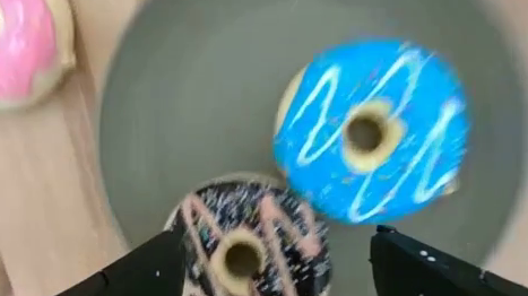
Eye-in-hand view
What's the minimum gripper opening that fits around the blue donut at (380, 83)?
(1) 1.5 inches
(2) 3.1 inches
2

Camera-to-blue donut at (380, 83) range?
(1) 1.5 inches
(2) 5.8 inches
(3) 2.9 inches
2

